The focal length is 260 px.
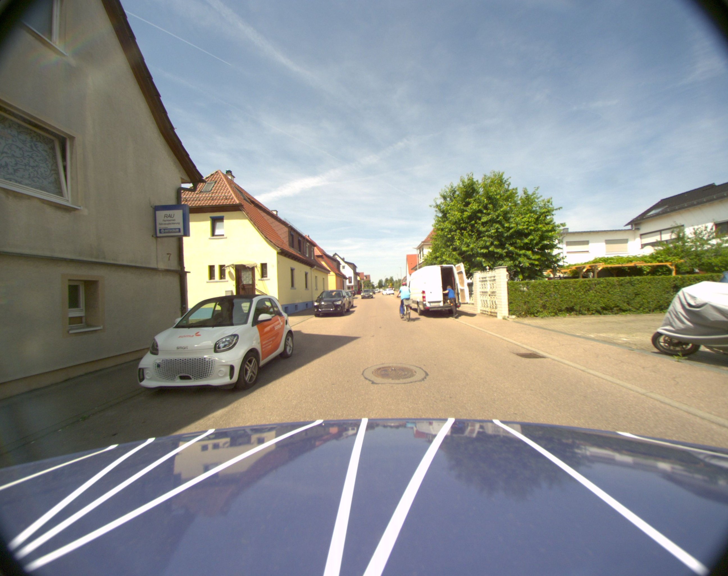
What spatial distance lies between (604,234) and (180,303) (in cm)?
3771

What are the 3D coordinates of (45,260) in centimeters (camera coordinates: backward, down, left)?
(-428, -51, 536)

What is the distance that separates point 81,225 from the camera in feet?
15.9

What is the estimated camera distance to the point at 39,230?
422 cm

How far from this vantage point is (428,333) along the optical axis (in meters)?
8.96

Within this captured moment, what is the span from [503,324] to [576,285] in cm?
379

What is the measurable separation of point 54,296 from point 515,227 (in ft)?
52.9

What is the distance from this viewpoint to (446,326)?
1062cm

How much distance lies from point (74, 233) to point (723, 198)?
37334mm

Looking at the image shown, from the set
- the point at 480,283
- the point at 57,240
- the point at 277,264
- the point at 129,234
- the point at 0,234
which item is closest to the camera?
the point at 0,234

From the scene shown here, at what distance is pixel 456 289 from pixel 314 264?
495 inches

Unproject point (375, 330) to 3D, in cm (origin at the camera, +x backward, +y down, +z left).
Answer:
(-1025, 157, -39)

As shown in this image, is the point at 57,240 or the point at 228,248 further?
the point at 228,248

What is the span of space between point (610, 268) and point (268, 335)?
2293cm

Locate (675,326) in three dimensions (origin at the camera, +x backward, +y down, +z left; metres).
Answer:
(-4.64, 0.64, -5.63)

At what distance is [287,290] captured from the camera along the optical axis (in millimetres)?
15940

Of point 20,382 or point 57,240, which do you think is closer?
point 20,382

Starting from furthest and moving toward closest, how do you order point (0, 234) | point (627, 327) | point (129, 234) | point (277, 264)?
point (277, 264) → point (627, 327) → point (129, 234) → point (0, 234)

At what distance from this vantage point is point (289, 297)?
16291 millimetres

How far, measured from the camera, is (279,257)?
14756 mm

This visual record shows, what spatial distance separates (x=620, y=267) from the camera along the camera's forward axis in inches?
641

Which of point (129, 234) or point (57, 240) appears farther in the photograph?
point (129, 234)

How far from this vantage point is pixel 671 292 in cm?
1076
